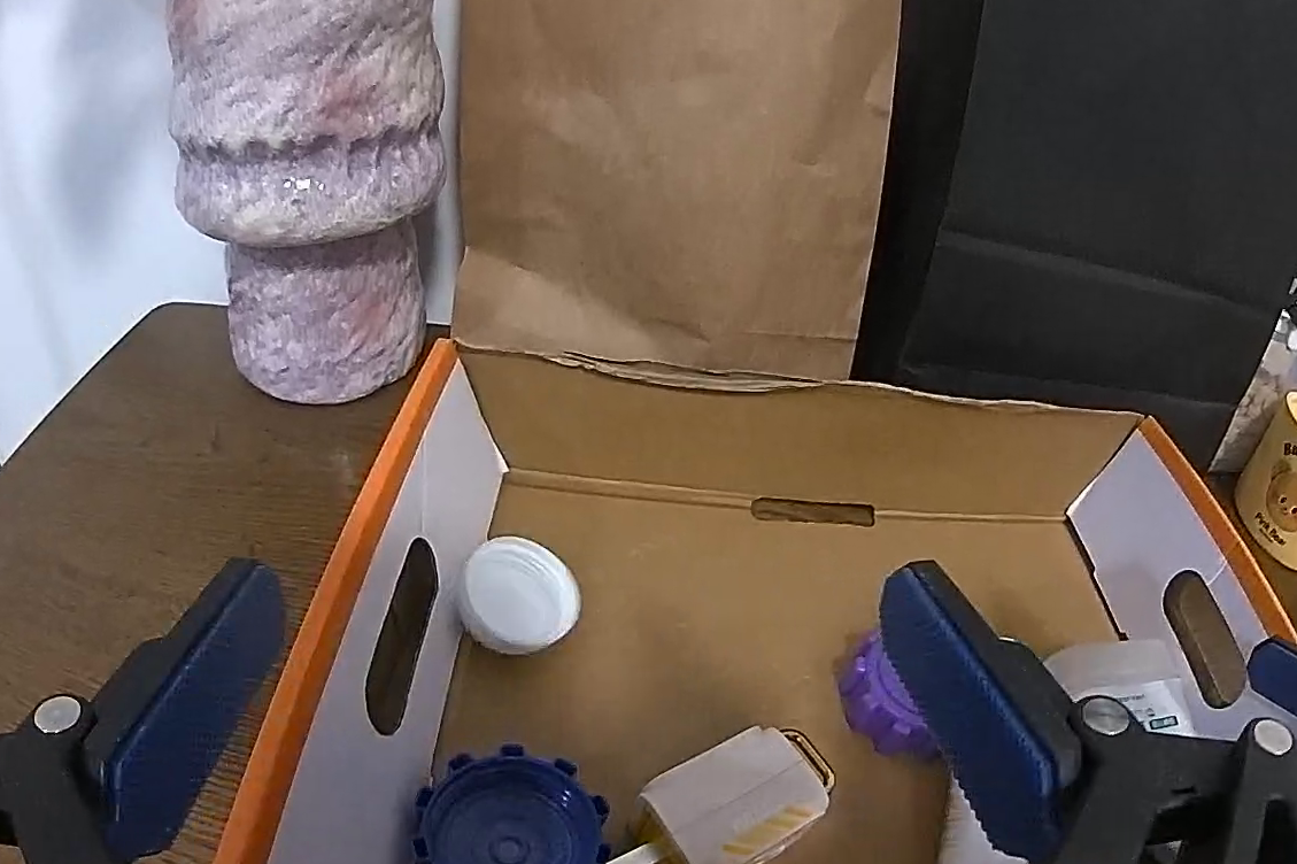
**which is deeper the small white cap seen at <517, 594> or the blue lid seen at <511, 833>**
The small white cap is the more distant one.

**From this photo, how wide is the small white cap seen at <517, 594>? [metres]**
Around 0.04 metres across.

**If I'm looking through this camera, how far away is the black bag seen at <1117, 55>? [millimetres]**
Around 213 millimetres.

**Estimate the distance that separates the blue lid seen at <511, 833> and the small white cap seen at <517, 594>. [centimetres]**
Estimated: 8 centimetres.

